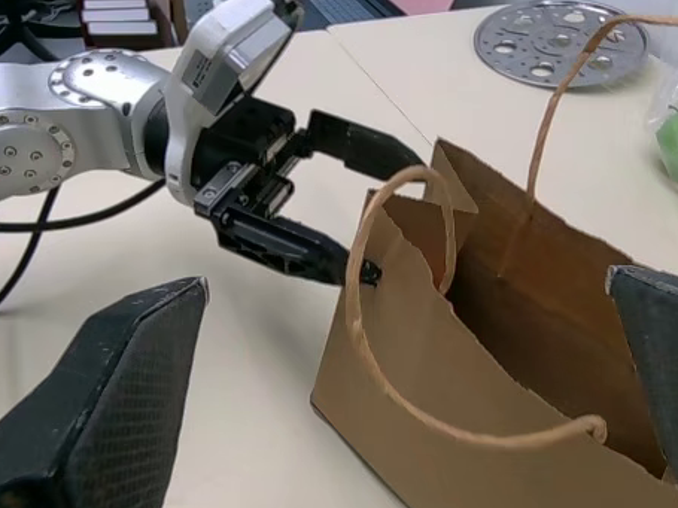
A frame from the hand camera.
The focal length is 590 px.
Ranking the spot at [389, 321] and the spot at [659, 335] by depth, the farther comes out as the spot at [389, 321].
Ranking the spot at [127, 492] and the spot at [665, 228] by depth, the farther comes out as the spot at [665, 228].
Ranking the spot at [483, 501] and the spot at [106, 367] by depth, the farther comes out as the spot at [483, 501].
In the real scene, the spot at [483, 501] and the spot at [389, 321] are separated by nine centimetres, point to point.
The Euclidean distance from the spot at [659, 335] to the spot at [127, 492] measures eight centimetres.
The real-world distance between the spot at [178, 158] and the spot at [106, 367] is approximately twenty-two centimetres.
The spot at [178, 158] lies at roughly twenty-seven centimetres from the camera.
